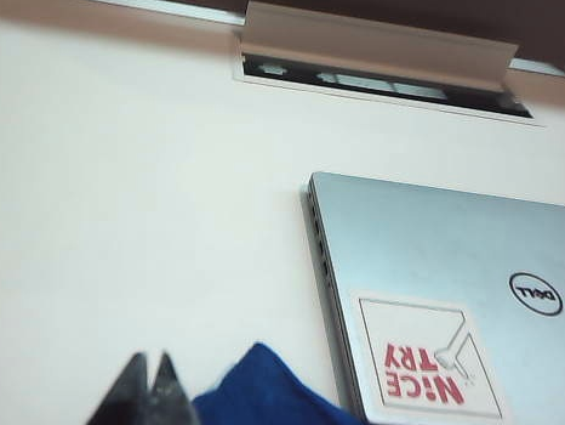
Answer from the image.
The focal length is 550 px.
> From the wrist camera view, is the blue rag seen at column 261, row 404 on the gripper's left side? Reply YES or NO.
NO
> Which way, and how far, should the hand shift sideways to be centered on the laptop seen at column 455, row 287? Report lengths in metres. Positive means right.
0.193
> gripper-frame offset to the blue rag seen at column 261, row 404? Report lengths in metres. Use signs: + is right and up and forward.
0.039, -0.194, 0.139
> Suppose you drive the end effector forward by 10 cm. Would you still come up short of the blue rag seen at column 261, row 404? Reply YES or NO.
YES
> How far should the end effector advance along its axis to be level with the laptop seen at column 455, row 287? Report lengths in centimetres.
25.0
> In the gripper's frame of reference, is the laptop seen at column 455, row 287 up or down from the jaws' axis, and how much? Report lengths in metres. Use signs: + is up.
-0.207
